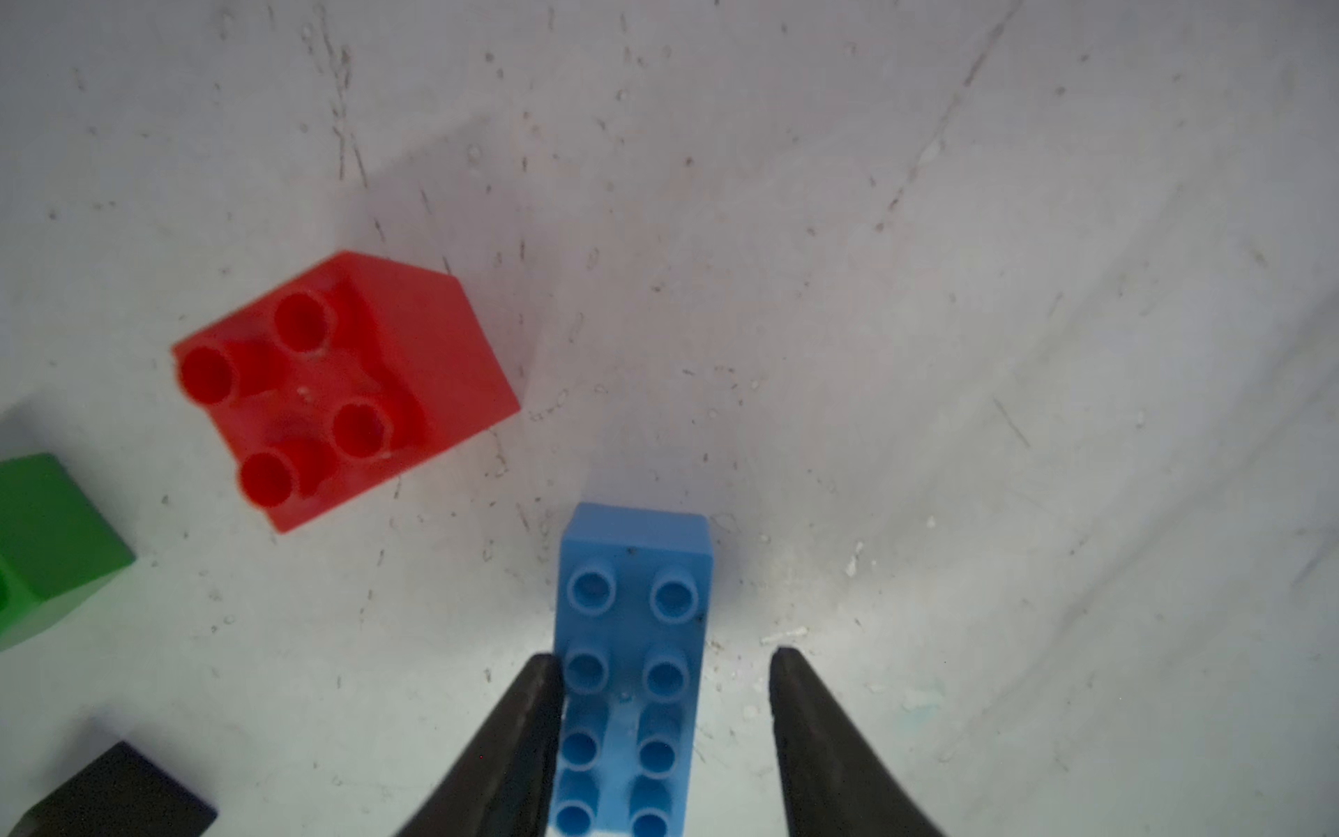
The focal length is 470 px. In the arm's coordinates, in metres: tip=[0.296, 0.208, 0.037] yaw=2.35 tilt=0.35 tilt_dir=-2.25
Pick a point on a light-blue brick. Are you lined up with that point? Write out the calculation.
Light-blue brick: pixel (634, 572)
Going straight down, the gripper lands at: (664, 677)
Offset right in the image ≈ -0.006 m
Offset up in the image ≈ 0.018 m
Image right, in the arm's axes = (cos(yaw), sin(yaw)) = (cos(2.35), sin(2.35)) = (-0.703, 0.711)
Image up, in the arm's axes = (-sin(yaw), cos(yaw)) = (-0.711, -0.703)
Move = offset right × image right + offset up × image up = -0.006 × (-0.703, 0.711) + 0.018 × (-0.711, -0.703) = (-0.009, -0.017) m
Goal = tip + move = (0.296, 0.208) + (-0.009, -0.017) = (0.287, 0.191) m
Length of the move = √((-0.009)² + (-0.017)²) = 0.019 m
Lined up (within 0.02 m)? 0.019 < 0.02, so yes
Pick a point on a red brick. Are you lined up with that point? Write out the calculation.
Red brick: pixel (339, 392)
Going straight down, the gripper lands at: (664, 677)
Offset right in the image ≈ -0.051 m
Offset up in the image ≈ 0.054 m
Image right, in the arm's axes = (cos(yaw), sin(yaw)) = (cos(2.35), sin(2.35)) = (-0.703, 0.711)
Image up, in the arm's axes = (-sin(yaw), cos(yaw)) = (-0.711, -0.703)
Move = offset right × image right + offset up × image up = -0.051 × (-0.703, 0.711) + 0.054 × (-0.711, -0.703) = (-0.003, -0.074) m
Goal = tip + move = (0.296, 0.208) + (-0.003, -0.074) = (0.293, 0.134) m
Length of the move = √((-0.003)² + (-0.074)²) = 0.074 m
Lined up (within 0.02 m)? 0.074 ≥ 0.02, so no
